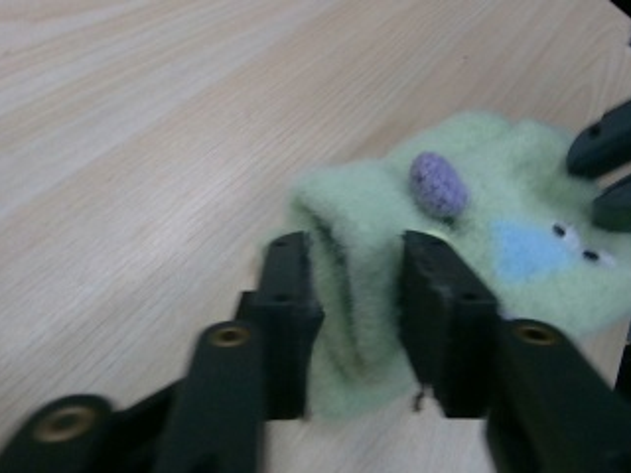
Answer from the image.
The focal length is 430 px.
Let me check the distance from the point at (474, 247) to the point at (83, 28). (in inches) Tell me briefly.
Close to 5.8 inches.

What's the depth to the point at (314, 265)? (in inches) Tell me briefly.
Looks like 4.2 inches.

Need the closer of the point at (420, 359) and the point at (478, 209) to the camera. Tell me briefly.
The point at (420, 359) is closer.

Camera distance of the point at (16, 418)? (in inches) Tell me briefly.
About 3.9 inches from the camera.

